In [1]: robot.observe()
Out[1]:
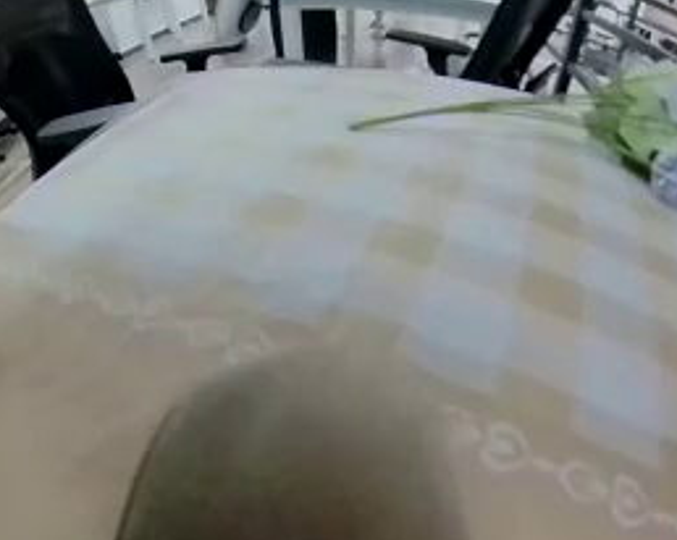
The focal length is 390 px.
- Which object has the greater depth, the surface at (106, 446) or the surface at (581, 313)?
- the surface at (581, 313)
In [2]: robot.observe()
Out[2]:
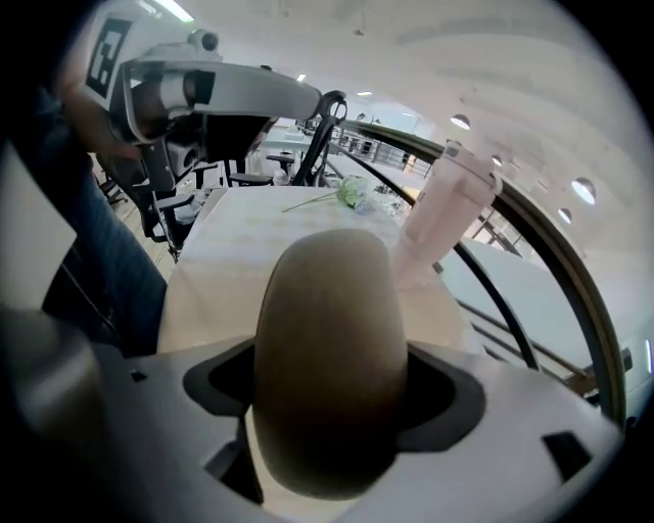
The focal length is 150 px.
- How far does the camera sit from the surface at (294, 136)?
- Somewhere near 119.9 centimeters.
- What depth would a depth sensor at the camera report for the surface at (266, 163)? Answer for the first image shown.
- Around 27.7 centimeters.
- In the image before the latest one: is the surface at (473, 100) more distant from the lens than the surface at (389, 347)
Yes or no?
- Yes.
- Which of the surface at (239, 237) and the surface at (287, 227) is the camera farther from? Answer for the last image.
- I think the surface at (287, 227).
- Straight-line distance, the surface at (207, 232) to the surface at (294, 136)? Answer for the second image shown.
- About 144.7 centimeters.
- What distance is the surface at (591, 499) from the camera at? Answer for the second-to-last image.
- 11.5 centimeters.
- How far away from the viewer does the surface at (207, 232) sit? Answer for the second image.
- I'd estimate 30.2 centimeters.
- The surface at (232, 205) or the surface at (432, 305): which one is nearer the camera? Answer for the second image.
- The surface at (432, 305) is the nearer one.
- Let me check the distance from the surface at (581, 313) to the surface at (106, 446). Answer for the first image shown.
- My estimate is 22.0 centimeters.
